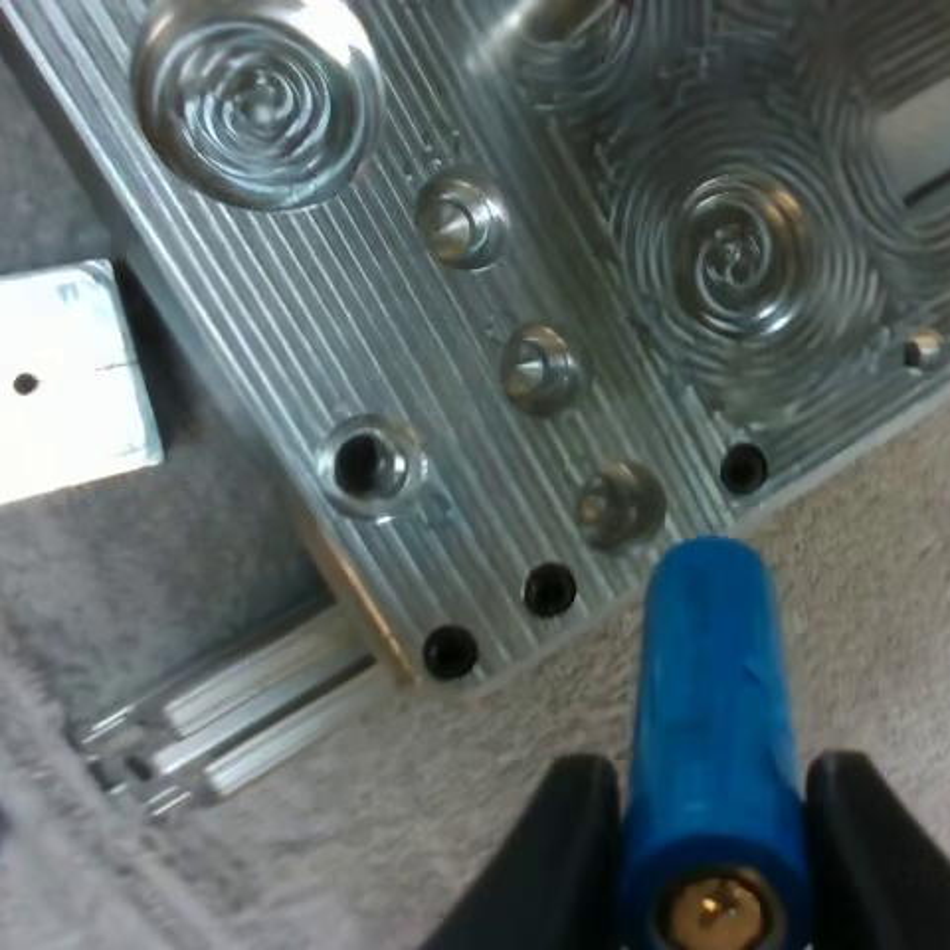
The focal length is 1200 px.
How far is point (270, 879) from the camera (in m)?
0.28
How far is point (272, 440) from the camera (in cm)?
21.1
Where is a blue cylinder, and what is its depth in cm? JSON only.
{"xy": [715, 790], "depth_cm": 9.9}
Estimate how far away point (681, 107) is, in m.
0.23
